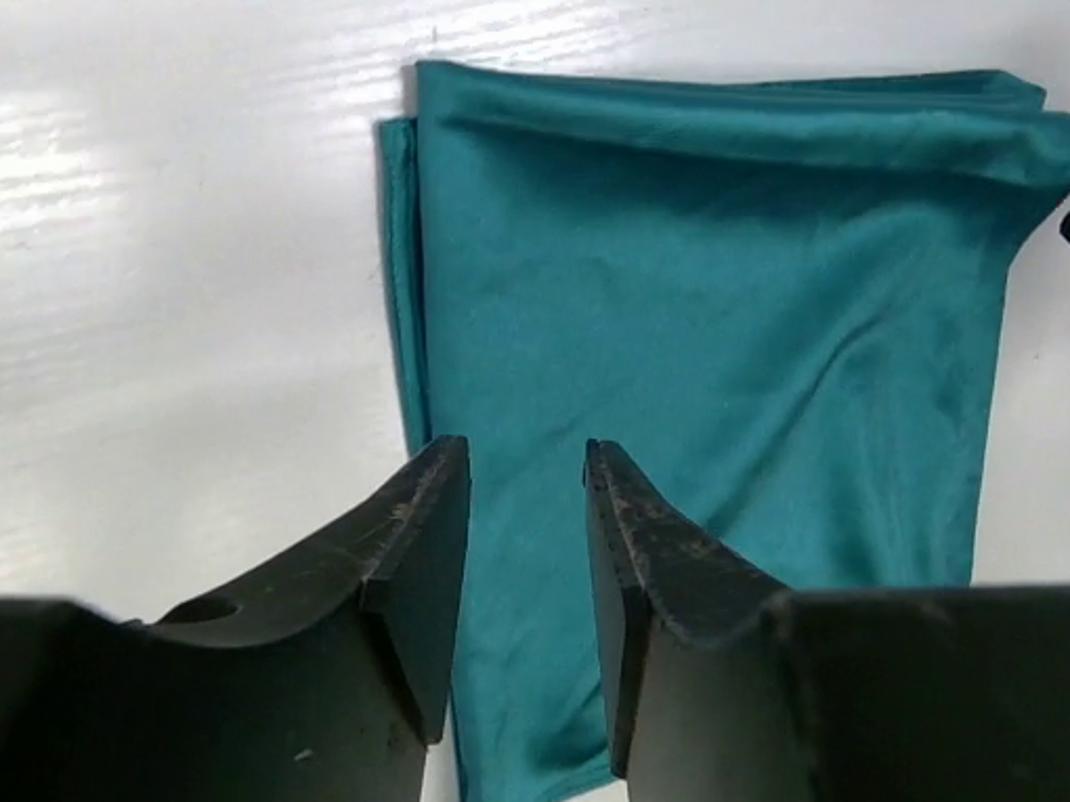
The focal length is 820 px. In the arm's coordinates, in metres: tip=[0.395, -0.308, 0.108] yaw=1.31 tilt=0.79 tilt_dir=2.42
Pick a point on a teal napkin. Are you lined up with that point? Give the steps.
Teal napkin: at (741, 282)
Spot straight below the gripper: (401, 361)
Error right in the image: about 0.116 m
Error up in the image: about 0.016 m
Image right, in the arm's axes = (cos(yaw), sin(yaw)) = (cos(1.31), sin(1.31)) = (0.258, 0.966)
Image up, in the arm's axes = (-sin(yaw), cos(yaw)) = (-0.966, 0.258)
Move = error right * image right + error up * image up = 0.116 * (0.258, 0.966) + 0.016 * (-0.966, 0.258) = (0.014, 0.116) m
New position = tip + move = (0.395, -0.308) + (0.014, 0.116) = (0.409, -0.192) m
Length of the move = sqrt(0.014^2 + 0.116^2) = 0.117 m
Lined up (within 0.02 m)? 0.117 >= 0.02, so no
